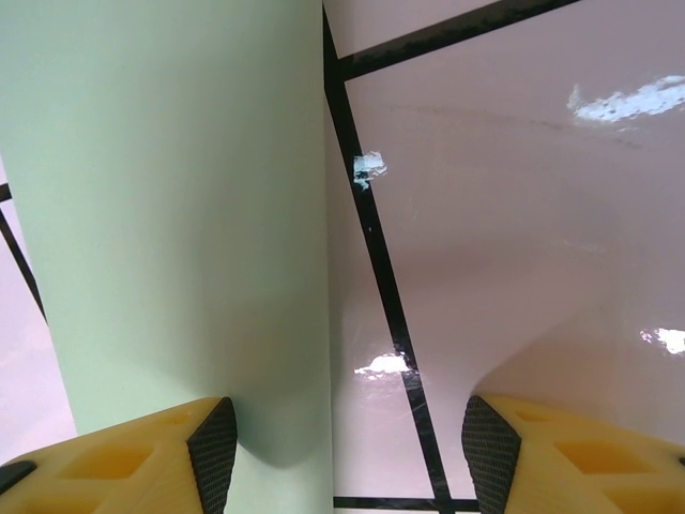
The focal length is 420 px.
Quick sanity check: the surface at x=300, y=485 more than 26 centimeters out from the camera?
No.
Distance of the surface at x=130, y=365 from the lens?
11.7 centimeters.
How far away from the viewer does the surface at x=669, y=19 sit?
6.1 centimeters.
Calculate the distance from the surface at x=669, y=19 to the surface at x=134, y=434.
10.7 centimeters.
